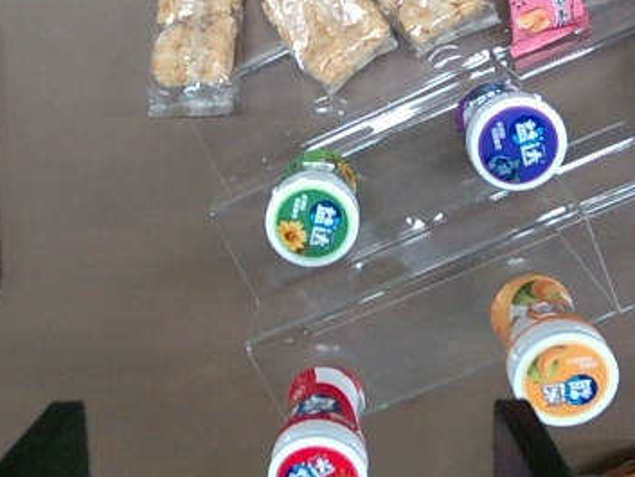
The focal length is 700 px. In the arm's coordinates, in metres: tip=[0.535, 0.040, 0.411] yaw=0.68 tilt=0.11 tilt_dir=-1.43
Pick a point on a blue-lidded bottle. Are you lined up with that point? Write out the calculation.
Blue-lidded bottle: pixel (513, 137)
Spot straight below the gripper: (360, 118)
Error right in the picture: about 0.093 m
Error up in the picture: about 0.013 m (measured in the arm's xy plane; from this camera angle, the point appears below the landing spot)
Picture right, in the arm's axes = (cos(yaw), sin(yaw)) = (cos(0.68), sin(0.68)) = (0.778, 0.629)
Picture up, in the arm's axes = (-sin(yaw), cos(yaw)) = (-0.629, 0.778)
Move = error right * picture right + error up * picture up = 0.093 * (0.778, 0.629) + 0.013 * (-0.629, 0.778) = (0.064, 0.069) m
Goal = tip + move = (0.535, 0.040) + (0.064, 0.069) = (0.599, 0.109) m
Length of the move = sqrt(0.064^2 + 0.069^2) = 0.094 m
Lined up (within 0.02 m)? 0.094 >= 0.02, so no
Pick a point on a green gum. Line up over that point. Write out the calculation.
Green gum: pixel (312, 213)
Spot straight below the gripper: (360, 118)
Error right in the picture: about -0.022 m
Error up in the picture: about -0.029 m
Picture right, in the arm's axes = (cos(yaw), sin(yaw)) = (cos(0.68), sin(0.68)) = (0.778, 0.629)
Picture up, in the arm's axes = (-sin(yaw), cos(yaw)) = (-0.629, 0.778)
Move = error right * picture right + error up * picture up = -0.022 * (0.778, 0.629) + (-0.029) * (-0.629, 0.778) = (0.001, -0.036) m
Goal = tip + move = (0.535, 0.040) + (0.001, -0.036) = (0.536, 0.004) m
Length of the move = sqrt(0.001^2 + (-0.036)^2) = 0.036 m
Lined up before the move (within 0.02 m)? 0.036 >= 0.02, so no
